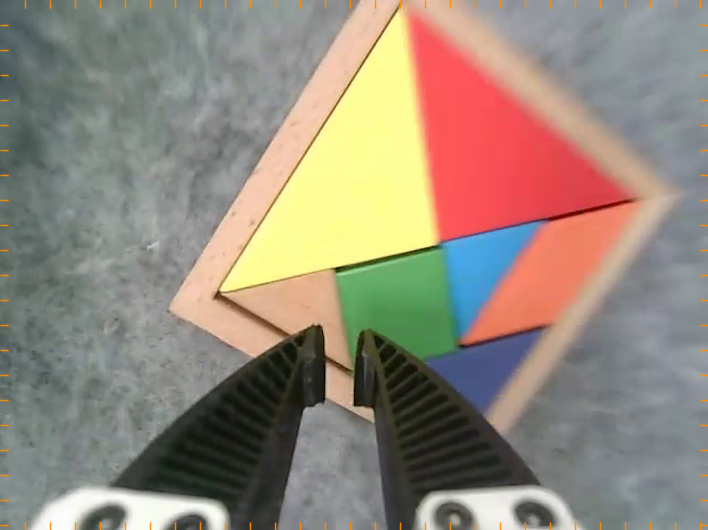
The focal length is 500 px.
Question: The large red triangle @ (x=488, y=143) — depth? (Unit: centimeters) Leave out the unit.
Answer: 18.1

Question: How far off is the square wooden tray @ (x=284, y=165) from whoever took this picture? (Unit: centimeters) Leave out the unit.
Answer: 16.9

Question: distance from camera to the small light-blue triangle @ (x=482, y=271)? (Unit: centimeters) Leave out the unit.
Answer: 18.7

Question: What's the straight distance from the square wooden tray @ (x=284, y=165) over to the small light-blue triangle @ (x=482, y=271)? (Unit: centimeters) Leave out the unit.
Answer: 8.1

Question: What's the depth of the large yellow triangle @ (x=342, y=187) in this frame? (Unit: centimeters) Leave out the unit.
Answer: 17.3

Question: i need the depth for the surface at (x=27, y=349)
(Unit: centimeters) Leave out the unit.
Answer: 16.3

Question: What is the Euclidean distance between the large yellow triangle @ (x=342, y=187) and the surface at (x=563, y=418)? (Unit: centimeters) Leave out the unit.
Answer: 12.9

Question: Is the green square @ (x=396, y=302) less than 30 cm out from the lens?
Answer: yes

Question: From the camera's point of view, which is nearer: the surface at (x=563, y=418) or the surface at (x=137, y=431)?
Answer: surface at (x=137, y=431)

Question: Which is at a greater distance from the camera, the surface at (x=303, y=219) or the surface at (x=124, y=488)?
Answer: surface at (x=303, y=219)

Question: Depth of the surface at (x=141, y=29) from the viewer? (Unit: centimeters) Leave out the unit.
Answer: 16.1

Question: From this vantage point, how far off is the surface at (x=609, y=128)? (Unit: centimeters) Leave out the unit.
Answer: 19.2

